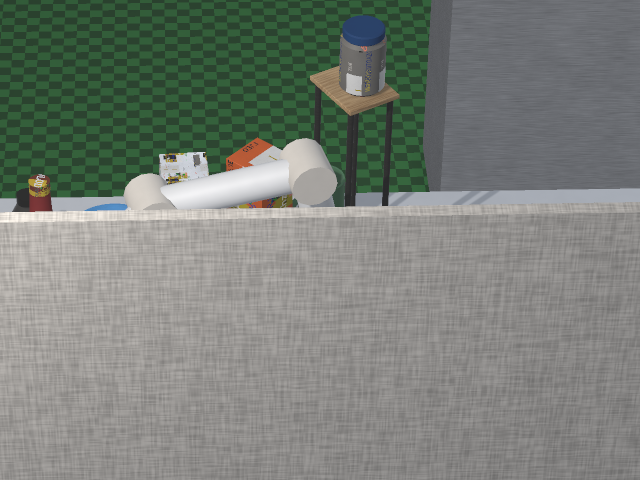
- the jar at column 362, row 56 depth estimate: 3.4 m
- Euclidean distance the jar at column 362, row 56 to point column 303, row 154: 0.2 m
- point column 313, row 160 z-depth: 3.3 m
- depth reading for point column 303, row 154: 3.3 m
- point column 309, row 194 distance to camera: 3.3 m
